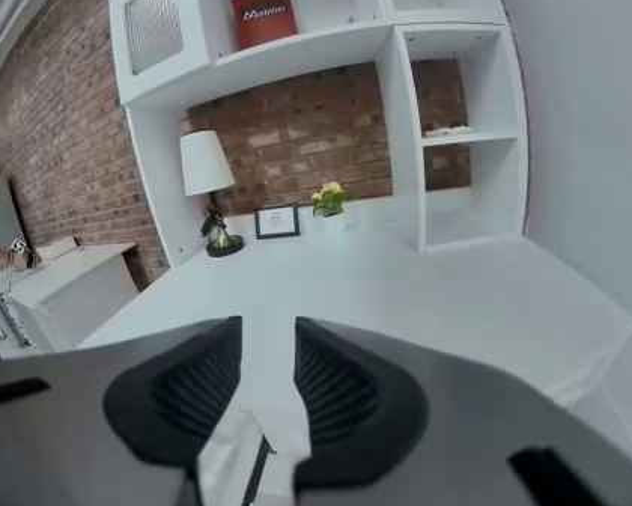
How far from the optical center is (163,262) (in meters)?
1.028

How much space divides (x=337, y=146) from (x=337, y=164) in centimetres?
6.3

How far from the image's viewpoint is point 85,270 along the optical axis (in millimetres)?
719

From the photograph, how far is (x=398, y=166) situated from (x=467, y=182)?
37.5cm

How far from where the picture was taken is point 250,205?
33.32 inches

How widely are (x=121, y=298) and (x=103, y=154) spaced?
2.516 ft

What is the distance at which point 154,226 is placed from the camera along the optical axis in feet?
3.063

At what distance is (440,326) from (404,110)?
444 millimetres

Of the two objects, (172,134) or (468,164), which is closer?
(172,134)

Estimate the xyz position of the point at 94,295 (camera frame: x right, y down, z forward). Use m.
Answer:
(-0.975, 0.252, 0.748)

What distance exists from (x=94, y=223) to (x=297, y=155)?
128.8 cm

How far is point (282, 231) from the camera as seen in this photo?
0.758 metres

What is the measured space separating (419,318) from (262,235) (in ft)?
1.798

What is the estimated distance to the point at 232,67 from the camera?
396 millimetres

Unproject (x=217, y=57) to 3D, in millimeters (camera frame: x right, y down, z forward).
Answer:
(-217, -455, 376)

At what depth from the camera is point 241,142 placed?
28.82 inches

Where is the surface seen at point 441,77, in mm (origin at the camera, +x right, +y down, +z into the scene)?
(463, -561, 609)

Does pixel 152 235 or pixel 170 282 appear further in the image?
pixel 152 235

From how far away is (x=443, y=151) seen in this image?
0.737 metres

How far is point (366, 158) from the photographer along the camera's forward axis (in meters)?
0.749

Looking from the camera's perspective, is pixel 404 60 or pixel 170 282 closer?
pixel 404 60
